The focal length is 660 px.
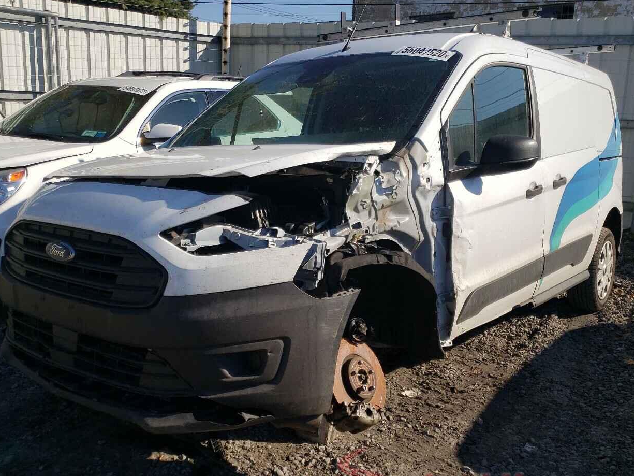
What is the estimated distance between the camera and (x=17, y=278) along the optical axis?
3.07 m

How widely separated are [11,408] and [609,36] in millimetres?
8372

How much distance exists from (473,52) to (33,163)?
3353 millimetres

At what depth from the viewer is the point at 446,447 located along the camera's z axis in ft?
11.3

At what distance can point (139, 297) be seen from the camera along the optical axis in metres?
2.60

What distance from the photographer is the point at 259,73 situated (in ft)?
15.4

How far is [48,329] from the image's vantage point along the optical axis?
9.60 feet

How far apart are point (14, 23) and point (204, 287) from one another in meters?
8.66

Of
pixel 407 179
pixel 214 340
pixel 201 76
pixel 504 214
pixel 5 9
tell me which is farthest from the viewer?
pixel 5 9

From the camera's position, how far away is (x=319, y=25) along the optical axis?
1094cm

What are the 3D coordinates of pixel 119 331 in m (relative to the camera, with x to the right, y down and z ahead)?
(-0.77, 0.37, 2.59)

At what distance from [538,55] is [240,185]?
269 cm

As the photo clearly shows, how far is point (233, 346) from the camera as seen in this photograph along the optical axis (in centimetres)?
255

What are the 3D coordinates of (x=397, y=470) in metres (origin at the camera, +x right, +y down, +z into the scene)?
(0.39, 1.12, 3.21)

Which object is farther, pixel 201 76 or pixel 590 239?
pixel 201 76

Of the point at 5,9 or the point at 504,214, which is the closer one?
the point at 504,214

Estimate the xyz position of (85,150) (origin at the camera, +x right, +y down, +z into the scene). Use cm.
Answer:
(-193, -73, 550)

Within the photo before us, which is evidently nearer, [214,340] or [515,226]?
[214,340]

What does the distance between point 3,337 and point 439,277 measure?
2227mm

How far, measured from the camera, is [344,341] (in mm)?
3120

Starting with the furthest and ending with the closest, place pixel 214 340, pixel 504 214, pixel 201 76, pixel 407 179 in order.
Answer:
pixel 201 76
pixel 504 214
pixel 407 179
pixel 214 340

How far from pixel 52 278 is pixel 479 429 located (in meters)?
2.36

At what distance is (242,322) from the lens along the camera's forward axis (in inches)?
100
